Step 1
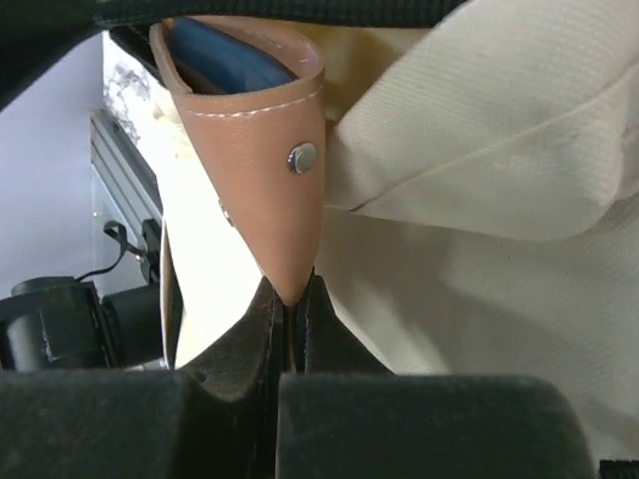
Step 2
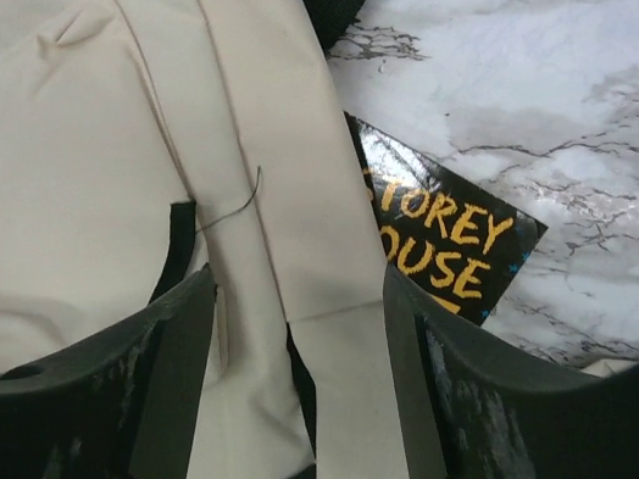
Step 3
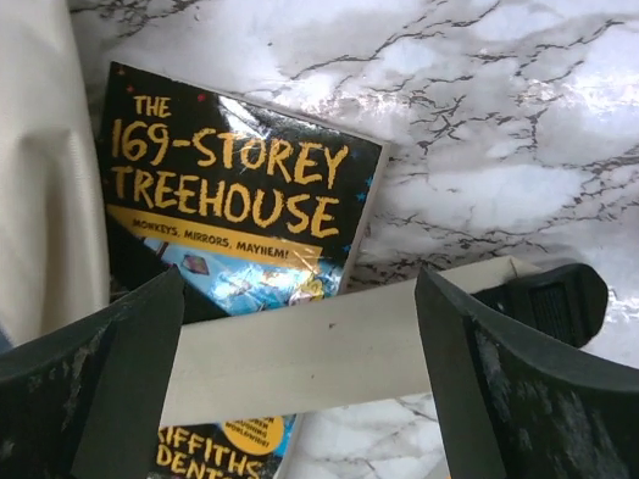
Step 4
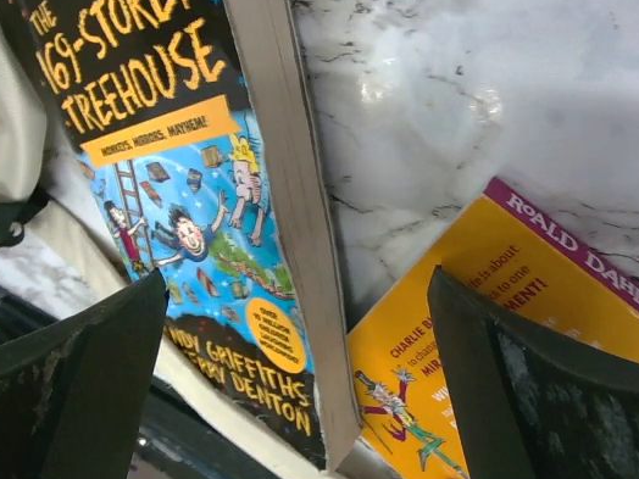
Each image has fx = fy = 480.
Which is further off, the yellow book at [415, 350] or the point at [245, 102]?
the yellow book at [415, 350]

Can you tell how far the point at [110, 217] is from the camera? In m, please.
0.227 m

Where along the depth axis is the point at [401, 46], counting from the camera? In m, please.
0.130 m

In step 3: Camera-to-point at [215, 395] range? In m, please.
0.218 m

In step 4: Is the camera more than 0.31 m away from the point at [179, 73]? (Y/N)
N

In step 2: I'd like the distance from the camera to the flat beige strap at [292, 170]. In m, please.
0.192 m

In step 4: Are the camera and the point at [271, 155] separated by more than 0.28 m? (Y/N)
N

